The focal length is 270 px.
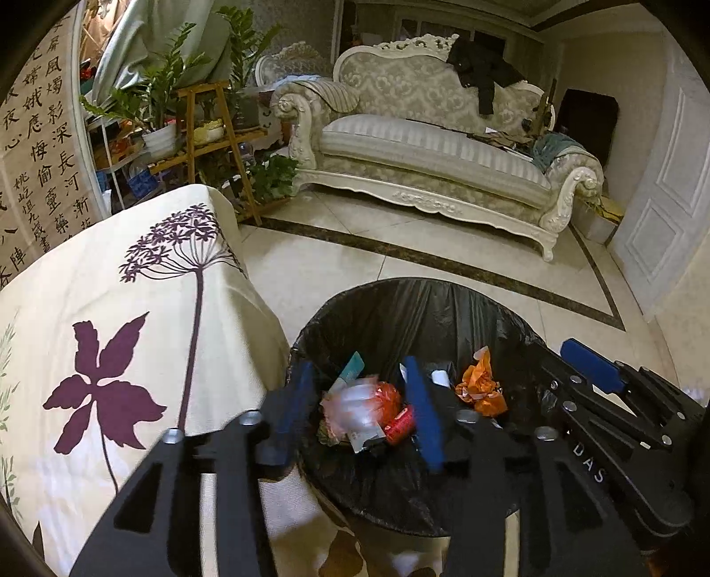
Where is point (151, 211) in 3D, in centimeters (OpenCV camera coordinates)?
(-25.7, -10.8, 25.4)

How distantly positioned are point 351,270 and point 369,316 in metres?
0.838

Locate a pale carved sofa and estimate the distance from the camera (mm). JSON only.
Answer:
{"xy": [435, 151], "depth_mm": 1141}

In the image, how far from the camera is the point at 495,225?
1.330 m

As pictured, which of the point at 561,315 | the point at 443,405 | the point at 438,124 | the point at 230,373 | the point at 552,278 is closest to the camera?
the point at 443,405

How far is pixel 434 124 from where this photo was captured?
1.510 m

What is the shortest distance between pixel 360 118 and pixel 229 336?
4.864ft

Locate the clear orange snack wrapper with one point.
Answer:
(359, 409)

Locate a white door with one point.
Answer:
(665, 186)

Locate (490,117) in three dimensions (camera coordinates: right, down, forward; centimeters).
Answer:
(88.8, -121.2, 137.3)

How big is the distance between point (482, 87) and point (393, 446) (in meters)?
1.985

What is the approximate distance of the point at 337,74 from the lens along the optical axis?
61.38 inches

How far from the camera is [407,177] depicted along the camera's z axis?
130.3 cm

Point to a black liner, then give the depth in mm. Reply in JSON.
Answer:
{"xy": [425, 310], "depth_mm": 314}

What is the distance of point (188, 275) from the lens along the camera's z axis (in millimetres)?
182

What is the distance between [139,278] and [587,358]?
13.48 inches

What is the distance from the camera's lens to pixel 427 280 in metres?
0.315

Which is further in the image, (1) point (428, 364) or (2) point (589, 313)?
(2) point (589, 313)

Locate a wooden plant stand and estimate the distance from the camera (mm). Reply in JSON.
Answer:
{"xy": [213, 147], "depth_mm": 885}

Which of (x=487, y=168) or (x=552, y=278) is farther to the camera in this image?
(x=552, y=278)

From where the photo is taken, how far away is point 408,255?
4.060 ft

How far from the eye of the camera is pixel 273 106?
3.873 feet
